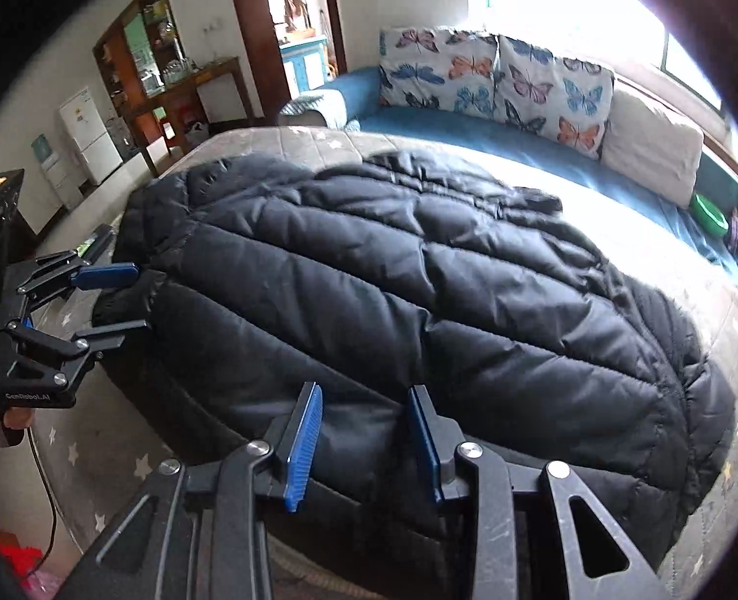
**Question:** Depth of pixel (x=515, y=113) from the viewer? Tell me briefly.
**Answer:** About 95.2 centimetres.

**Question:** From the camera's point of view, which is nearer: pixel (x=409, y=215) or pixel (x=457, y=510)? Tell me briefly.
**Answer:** Going with pixel (x=457, y=510).

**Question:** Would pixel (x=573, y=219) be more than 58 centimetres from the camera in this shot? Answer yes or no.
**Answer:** no

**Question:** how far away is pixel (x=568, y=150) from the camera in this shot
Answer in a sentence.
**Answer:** The camera is 90.8 centimetres from pixel (x=568, y=150).

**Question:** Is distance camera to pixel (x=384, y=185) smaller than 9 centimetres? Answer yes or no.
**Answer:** no

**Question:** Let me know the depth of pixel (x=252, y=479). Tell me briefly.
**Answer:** About 5.9 centimetres.

